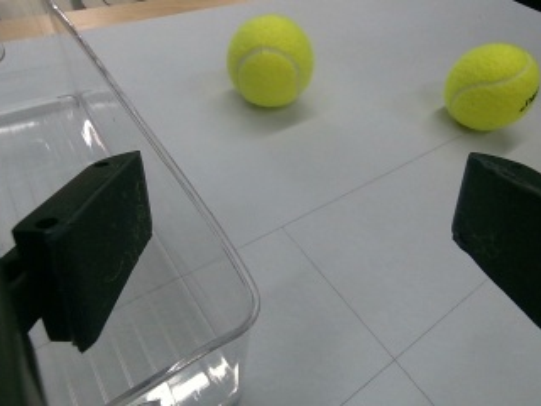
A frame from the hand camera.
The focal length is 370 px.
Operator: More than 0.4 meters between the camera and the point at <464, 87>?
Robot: no
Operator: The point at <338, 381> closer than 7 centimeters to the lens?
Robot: no
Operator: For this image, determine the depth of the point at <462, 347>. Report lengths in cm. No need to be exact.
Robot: about 18 centimeters
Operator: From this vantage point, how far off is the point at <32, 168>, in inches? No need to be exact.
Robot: about 9 inches
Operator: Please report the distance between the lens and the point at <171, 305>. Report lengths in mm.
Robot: about 178 millimeters
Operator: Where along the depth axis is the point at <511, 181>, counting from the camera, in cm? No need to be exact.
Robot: about 8 centimeters
